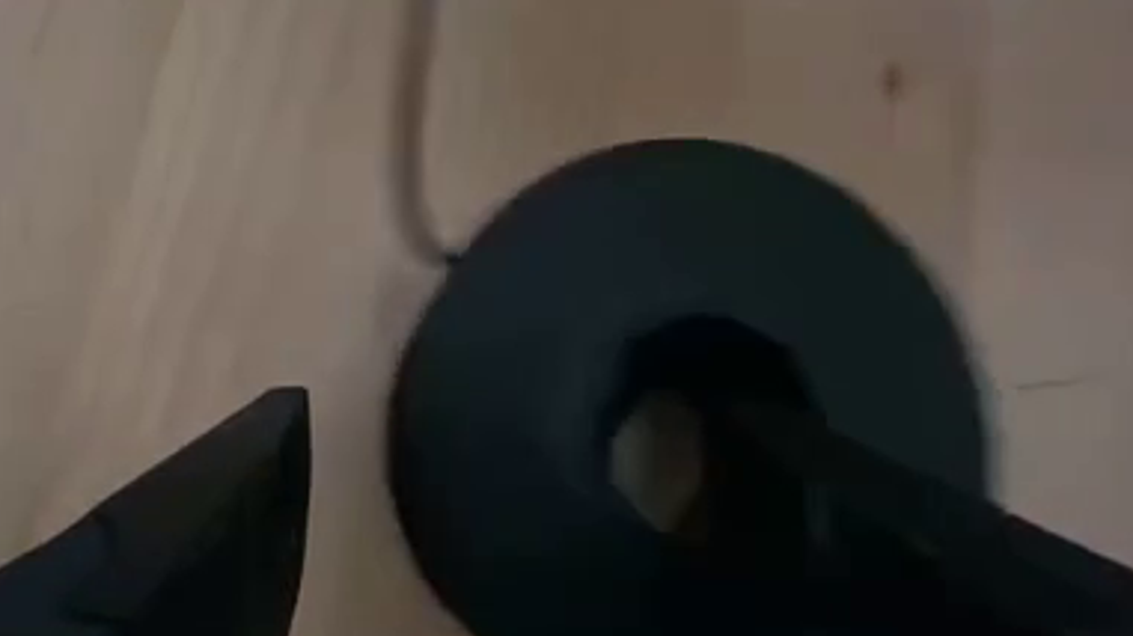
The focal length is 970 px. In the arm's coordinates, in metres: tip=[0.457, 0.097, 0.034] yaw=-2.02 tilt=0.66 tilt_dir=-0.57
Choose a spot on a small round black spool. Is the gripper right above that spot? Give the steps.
Small round black spool: pixel (682, 271)
Where the gripper would land: (518, 433)
Error right in the image ~ 0.017 m
Error up in the image ~ 0.017 m
Image right, in the arm's axes = (cos(yaw), sin(yaw)) = (cos(-2.02), sin(-2.02)) = (-0.434, -0.901)
Image up, in the arm's axes = (-sin(yaw), cos(yaw)) = (0.901, -0.434)
Move = error right * image right + error up * image up = 0.017 * (-0.434, -0.901) + 0.017 * (0.901, -0.434) = (0.008, -0.023) m
Goal = tip + move = (0.457, 0.097) + (0.008, -0.023) = (0.465, 0.074) m
Length of the move = sqrt(0.008**2 + (-0.023)**2) = 0.024 m
Lined up (within 0.02 m)? 0.024 >= 0.02, so no
